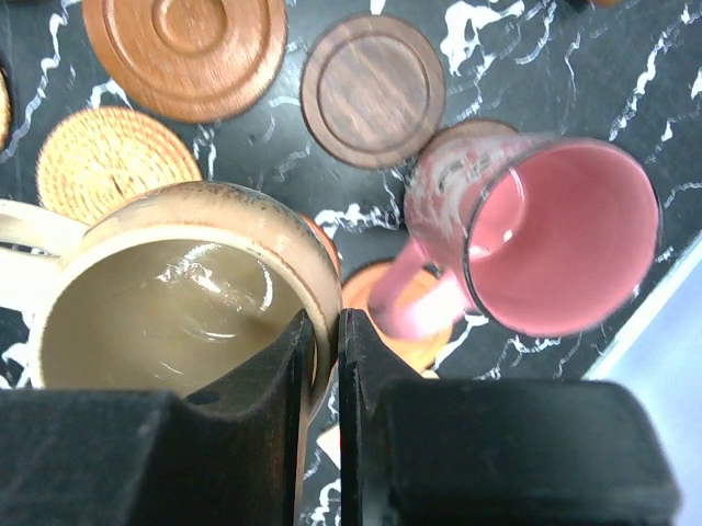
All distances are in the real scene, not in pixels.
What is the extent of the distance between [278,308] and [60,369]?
79mm

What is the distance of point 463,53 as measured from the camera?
10.51 inches

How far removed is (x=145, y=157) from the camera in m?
0.260

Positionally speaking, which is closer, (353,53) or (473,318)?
(353,53)

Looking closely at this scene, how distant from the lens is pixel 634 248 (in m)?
0.187

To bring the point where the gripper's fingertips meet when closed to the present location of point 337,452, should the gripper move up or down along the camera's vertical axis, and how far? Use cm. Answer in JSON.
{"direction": "down", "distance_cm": 12.8}

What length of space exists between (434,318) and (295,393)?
11.3cm

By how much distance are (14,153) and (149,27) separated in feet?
0.369

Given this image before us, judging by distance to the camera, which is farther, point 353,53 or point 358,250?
point 358,250

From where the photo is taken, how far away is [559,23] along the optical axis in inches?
10.53

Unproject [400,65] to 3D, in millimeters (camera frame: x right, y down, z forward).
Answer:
(30, -122, 260)

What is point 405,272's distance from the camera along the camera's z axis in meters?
0.245

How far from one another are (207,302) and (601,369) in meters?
0.319

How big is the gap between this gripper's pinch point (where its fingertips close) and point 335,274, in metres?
0.014

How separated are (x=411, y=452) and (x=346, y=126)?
0.256 meters

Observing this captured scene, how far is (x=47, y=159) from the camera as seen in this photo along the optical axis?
0.837 feet

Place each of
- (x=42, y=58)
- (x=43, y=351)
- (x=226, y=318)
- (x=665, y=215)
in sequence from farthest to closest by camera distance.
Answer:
1. (x=665, y=215)
2. (x=42, y=58)
3. (x=226, y=318)
4. (x=43, y=351)

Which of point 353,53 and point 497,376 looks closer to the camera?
point 353,53

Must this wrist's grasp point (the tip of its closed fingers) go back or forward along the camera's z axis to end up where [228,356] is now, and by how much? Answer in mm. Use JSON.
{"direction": "forward", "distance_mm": 35}

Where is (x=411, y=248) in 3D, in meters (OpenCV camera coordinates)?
(0.035, -0.011, 0.253)

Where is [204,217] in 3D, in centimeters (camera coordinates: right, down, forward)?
(-4.2, -1.4, 12.3)

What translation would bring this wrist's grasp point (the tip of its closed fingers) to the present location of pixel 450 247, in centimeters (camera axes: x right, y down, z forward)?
(5.1, -2.5, 3.8)

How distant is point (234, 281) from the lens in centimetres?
18.3

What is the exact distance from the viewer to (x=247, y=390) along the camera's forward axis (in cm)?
7.6

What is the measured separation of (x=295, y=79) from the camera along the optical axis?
26.1 cm

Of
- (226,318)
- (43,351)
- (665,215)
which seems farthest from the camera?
(665,215)

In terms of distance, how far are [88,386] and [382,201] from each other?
0.202m
